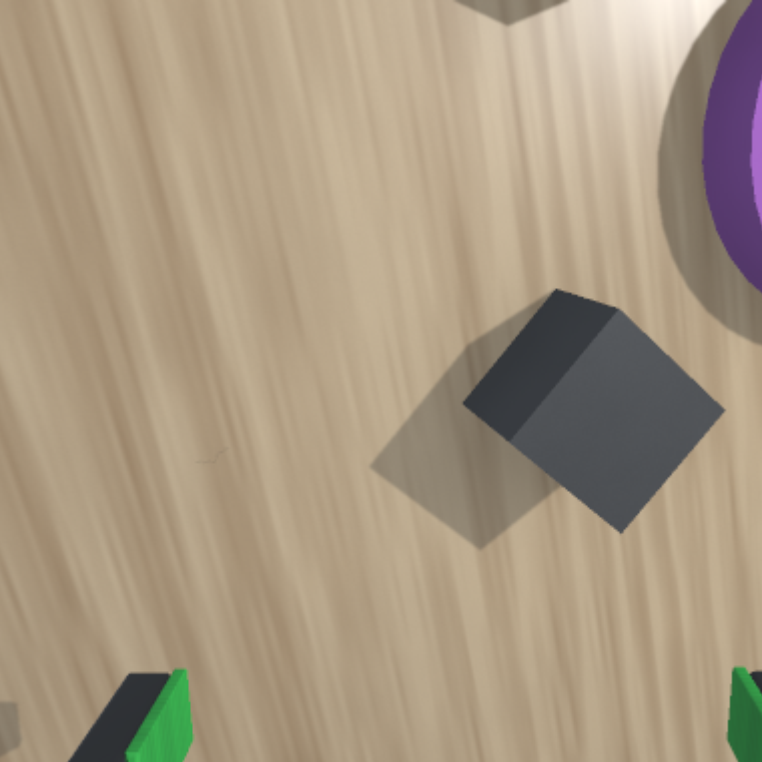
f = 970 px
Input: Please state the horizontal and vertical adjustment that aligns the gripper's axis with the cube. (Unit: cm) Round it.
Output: Right by 3cm, then up by 2cm.
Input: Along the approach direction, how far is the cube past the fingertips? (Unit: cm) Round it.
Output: 11cm.
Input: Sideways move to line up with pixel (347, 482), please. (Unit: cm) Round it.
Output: Left by 3cm.
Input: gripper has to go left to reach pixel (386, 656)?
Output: Yep.
